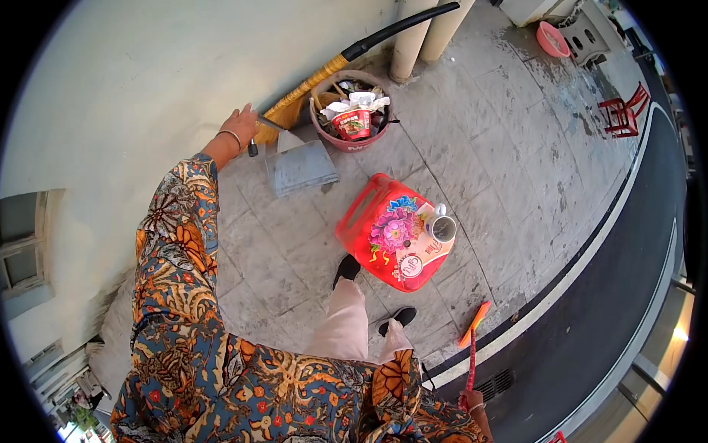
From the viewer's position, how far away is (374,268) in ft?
2.367

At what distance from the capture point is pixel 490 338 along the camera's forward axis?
1.383m

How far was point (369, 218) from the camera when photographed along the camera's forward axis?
0.731 metres

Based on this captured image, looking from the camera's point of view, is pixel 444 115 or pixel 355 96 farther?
pixel 444 115

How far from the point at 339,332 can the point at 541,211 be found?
1488mm

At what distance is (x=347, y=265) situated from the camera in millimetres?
1196

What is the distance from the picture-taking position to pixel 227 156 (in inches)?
15.29

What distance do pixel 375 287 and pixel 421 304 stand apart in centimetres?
30.2

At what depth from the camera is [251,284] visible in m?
1.233

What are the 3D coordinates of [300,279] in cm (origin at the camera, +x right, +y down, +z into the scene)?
(-29.0, 31.4, 121.7)

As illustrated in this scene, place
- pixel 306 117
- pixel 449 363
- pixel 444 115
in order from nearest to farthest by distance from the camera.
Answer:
pixel 306 117 → pixel 444 115 → pixel 449 363

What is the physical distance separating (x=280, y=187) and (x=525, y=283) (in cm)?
169.9

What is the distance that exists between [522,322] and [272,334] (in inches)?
74.08

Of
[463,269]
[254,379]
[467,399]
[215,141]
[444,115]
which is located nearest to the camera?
[254,379]

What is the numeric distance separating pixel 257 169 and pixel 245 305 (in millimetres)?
812

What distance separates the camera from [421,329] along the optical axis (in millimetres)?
1263

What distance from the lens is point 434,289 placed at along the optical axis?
4.076 feet

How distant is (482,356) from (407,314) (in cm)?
88.5

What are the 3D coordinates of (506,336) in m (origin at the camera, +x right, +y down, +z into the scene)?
(1.216, 0.893, 1.362)

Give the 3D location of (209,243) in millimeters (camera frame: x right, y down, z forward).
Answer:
(-197, 29, 269)

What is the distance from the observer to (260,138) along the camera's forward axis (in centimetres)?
92.1

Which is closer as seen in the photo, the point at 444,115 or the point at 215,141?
the point at 215,141

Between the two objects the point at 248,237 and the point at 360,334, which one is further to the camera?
the point at 248,237
